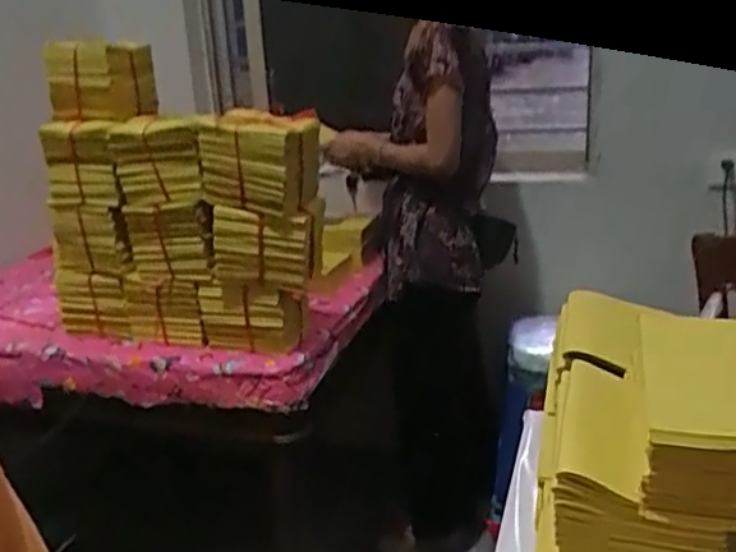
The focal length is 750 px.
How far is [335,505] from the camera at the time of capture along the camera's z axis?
211.1 cm

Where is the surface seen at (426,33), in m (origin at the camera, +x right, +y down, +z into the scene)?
(0.116, -0.483, 1.492)

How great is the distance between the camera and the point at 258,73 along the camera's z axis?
2.252 metres

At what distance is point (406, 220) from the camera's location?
1706 mm

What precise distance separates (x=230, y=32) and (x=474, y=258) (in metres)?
1.096

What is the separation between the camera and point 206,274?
1.331 m

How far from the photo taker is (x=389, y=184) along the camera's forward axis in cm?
170.9

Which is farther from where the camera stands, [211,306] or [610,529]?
[211,306]

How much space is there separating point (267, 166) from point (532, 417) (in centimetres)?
55.8

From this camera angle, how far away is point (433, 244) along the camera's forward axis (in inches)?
66.90

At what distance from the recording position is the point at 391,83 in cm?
170.8

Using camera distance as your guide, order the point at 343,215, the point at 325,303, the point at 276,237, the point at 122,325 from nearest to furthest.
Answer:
the point at 276,237, the point at 122,325, the point at 325,303, the point at 343,215

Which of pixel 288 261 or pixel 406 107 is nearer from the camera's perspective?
pixel 288 261

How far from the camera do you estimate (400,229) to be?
1755 mm

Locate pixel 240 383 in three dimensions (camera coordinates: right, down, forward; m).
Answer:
(-0.227, 0.193, 1.336)

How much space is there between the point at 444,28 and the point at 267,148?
0.445m

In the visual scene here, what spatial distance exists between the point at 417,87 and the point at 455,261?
0.413 metres

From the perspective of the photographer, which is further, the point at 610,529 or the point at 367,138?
the point at 367,138

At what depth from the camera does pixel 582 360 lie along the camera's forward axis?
70.6 cm

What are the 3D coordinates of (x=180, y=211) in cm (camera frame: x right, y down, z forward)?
(-32.5, -11.2, 129.6)

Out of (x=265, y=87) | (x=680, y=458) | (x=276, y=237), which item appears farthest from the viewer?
(x=265, y=87)

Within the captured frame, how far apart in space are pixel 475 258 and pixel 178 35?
1.098m

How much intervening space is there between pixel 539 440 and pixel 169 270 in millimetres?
775
